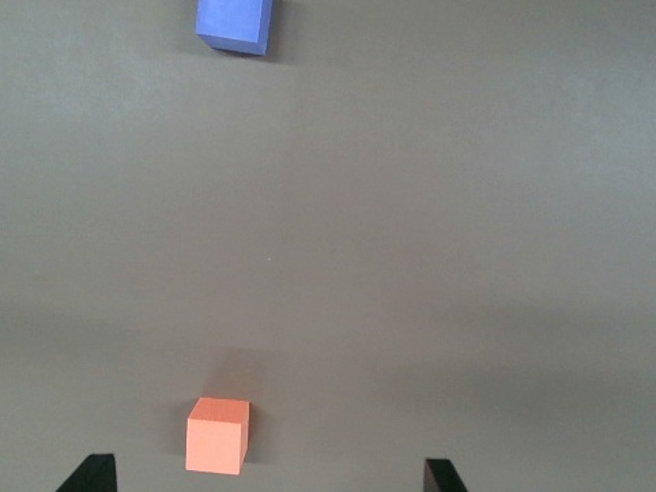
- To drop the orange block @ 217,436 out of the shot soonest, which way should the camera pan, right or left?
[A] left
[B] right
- B
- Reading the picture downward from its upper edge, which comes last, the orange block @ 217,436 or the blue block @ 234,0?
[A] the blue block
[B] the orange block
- B
